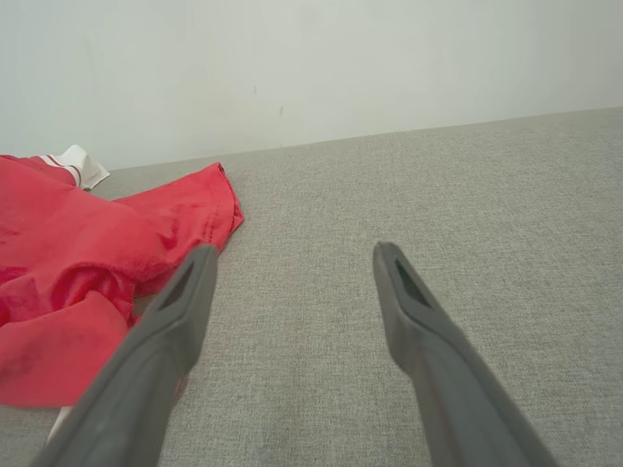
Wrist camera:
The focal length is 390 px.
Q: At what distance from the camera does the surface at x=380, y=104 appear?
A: The camera is separated from the surface at x=380, y=104 by 572 millimetres.
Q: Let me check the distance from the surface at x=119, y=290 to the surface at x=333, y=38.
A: In the real scene, the surface at x=119, y=290 and the surface at x=333, y=38 are separated by 454 millimetres, point to point.
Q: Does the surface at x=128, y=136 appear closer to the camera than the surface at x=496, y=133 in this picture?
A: No
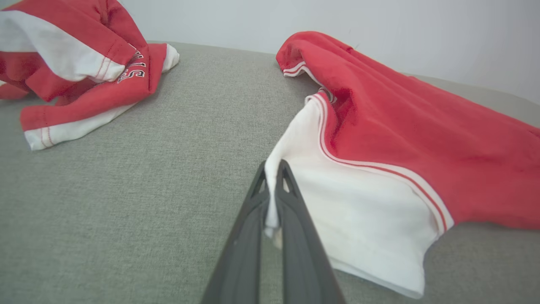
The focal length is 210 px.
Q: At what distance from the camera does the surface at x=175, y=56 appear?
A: The camera is separated from the surface at x=175, y=56 by 281 millimetres.
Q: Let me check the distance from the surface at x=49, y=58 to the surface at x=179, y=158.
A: In the real scene, the surface at x=49, y=58 and the surface at x=179, y=158 are separated by 144 millimetres, point to point.
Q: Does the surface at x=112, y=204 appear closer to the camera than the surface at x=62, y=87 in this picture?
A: Yes
